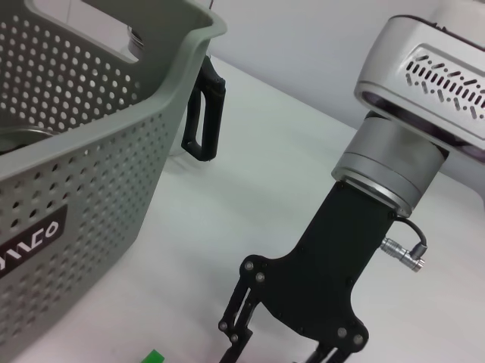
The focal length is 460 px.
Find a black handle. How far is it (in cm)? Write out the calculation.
Position in the image: (205, 113)
Opposite edges: (197, 158), (212, 65)
Apparent size = √((212 − 197)² + (158 − 65)²) = 94 px
Physical size ≈ 10.1 cm
Depth = focal length × physical size ÷ apparent size = 460 × 10.1 ÷ 94 = 49.4 cm
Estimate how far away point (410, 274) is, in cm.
50.5
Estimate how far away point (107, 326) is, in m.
0.313
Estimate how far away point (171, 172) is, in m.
0.504
